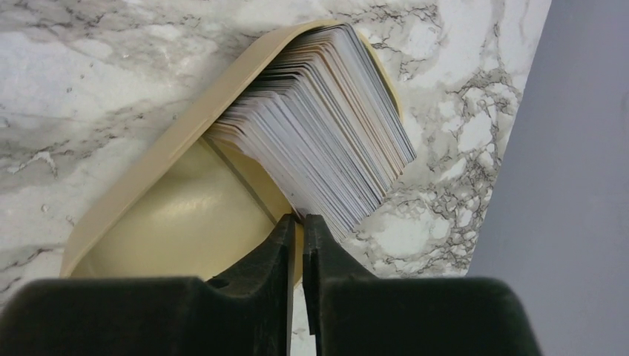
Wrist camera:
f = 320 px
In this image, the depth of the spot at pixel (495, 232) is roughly 40.7 cm.
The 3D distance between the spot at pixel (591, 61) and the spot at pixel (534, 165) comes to 11.5 cm.
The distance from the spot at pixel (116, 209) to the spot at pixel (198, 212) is 5.0 cm.
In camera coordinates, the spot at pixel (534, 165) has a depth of 36.7 cm.
